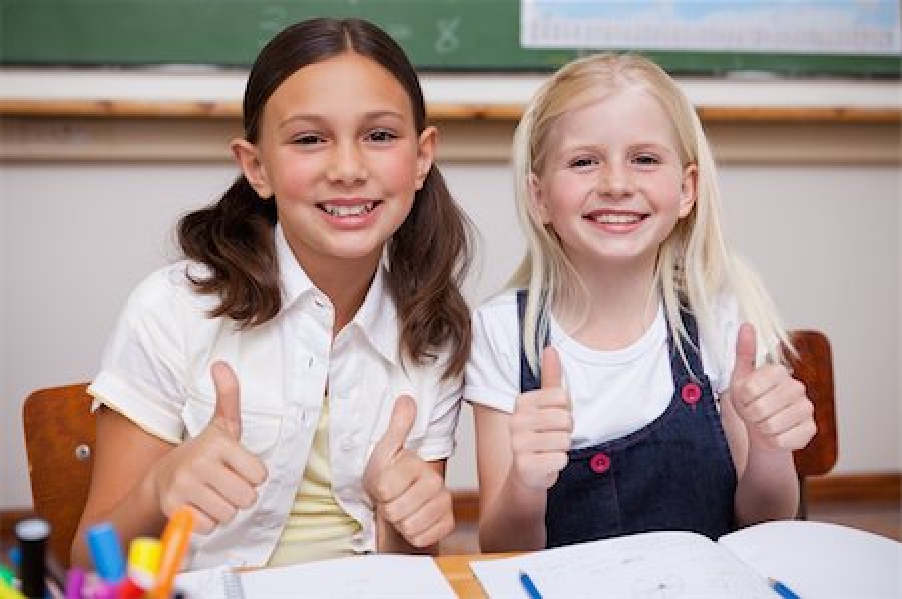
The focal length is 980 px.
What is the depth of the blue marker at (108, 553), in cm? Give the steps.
Edges: (98, 523), (115, 583)
Physical size across the view ≈ 3.1 cm
Apparent size = sqrt((115 - 98)^2 + (583 - 523)^2) = 62 px
Depth = focal length * physical size / apparent size = 980 * 3.1 / 62 = 49.0 cm
